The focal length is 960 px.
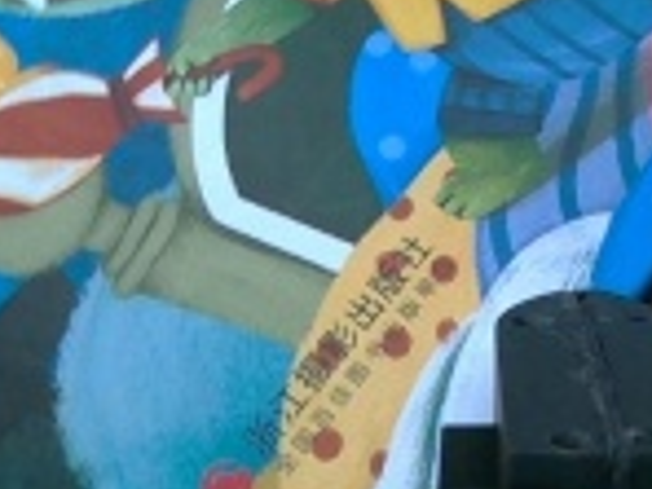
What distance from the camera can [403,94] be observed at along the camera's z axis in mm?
110

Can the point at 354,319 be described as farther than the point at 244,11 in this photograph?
No

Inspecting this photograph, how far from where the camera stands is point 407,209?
0.101 m

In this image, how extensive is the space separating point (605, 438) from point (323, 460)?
3.0 centimetres

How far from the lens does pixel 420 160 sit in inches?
4.11

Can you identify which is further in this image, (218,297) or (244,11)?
(244,11)

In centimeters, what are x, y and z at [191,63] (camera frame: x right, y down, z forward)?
(-1.5, -2.1, 11.8)

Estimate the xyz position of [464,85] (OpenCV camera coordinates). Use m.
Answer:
(0.016, -0.018, 0.108)

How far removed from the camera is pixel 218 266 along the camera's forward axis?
10.3cm

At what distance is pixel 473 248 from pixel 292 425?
0.025 meters

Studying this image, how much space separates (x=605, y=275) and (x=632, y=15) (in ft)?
0.112

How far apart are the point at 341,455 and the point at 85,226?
0.038m

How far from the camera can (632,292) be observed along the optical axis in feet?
0.299

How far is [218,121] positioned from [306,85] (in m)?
0.011

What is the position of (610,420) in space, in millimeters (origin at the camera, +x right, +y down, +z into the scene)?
(22, 14, 73)

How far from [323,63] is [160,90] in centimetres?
1.9

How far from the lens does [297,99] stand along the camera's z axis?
4.41 inches

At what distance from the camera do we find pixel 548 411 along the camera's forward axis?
75 millimetres

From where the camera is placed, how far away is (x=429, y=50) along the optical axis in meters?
0.112

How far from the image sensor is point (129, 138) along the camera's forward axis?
11.3 centimetres
